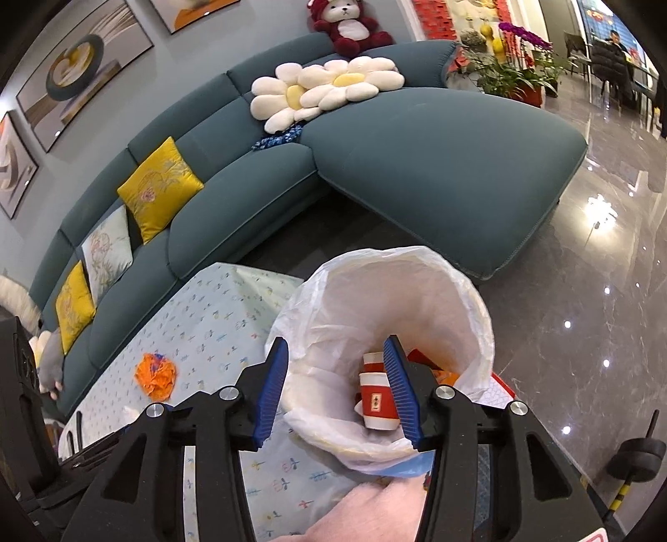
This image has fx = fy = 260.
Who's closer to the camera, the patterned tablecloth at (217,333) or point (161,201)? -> patterned tablecloth at (217,333)
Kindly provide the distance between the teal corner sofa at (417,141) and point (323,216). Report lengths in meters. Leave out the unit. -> 0.699
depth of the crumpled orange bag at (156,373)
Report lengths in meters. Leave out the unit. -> 0.378
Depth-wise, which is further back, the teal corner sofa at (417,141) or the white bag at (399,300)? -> teal corner sofa
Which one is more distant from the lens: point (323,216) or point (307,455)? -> point (323,216)
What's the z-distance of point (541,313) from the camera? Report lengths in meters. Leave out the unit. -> 0.594
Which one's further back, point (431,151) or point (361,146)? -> point (361,146)
